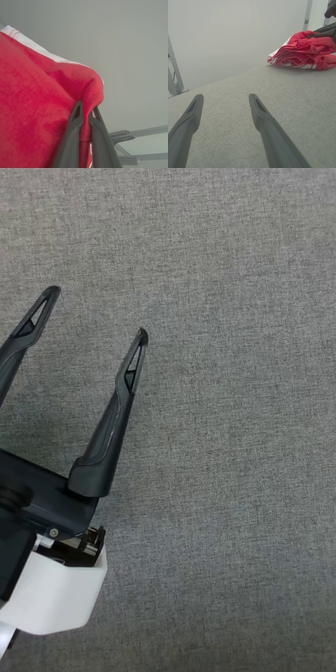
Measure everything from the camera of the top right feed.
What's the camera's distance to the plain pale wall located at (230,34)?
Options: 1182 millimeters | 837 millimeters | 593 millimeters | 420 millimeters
593 millimeters
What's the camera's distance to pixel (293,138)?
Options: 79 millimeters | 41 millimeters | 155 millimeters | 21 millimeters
155 millimeters
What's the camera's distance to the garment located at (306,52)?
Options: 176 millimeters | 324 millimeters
324 millimeters
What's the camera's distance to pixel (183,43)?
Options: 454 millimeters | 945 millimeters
454 millimeters
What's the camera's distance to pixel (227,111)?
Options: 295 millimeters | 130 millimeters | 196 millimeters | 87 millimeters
196 millimeters
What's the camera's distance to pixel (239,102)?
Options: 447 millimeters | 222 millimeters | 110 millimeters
222 millimeters
